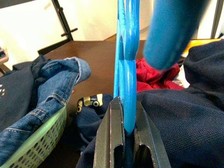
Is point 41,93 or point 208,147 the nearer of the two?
point 208,147

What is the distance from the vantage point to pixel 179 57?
0.210ft

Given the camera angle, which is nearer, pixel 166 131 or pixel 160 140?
pixel 160 140

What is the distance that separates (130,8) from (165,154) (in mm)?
68

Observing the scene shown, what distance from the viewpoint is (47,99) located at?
202 mm

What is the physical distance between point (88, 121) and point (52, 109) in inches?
2.54

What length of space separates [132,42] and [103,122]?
44 millimetres

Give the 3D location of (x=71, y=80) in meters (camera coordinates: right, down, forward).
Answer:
(-0.068, -0.004, 0.235)

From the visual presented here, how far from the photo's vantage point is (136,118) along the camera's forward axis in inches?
3.10

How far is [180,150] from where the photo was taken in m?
0.09

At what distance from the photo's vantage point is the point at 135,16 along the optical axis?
0.06m

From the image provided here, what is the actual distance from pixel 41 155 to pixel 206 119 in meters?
0.21

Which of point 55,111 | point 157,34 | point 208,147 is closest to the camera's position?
point 157,34

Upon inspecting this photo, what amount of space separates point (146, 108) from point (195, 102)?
52 mm

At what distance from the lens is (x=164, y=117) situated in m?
0.11

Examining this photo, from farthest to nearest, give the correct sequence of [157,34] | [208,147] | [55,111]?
[55,111] > [208,147] > [157,34]

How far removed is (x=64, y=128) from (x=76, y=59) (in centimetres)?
13.3

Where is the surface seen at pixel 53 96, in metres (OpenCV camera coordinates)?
(-0.085, 0.021, 0.204)

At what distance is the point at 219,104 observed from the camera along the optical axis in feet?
0.40

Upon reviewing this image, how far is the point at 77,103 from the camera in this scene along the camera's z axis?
26.8 cm

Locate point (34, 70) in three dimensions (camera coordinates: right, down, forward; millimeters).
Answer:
(-154, -25, 278)

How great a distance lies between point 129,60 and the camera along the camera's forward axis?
0.07 metres

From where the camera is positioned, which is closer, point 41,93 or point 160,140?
point 160,140
